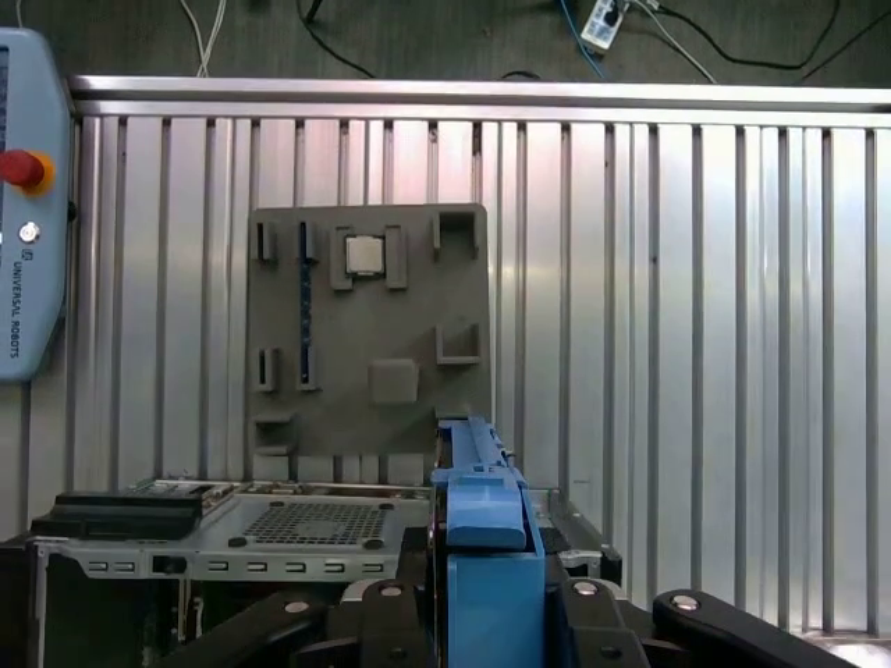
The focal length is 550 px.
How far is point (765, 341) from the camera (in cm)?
49.7
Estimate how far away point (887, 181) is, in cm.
50.1
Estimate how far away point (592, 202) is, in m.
0.498
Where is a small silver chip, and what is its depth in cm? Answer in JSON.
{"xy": [364, 249], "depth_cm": 47.5}
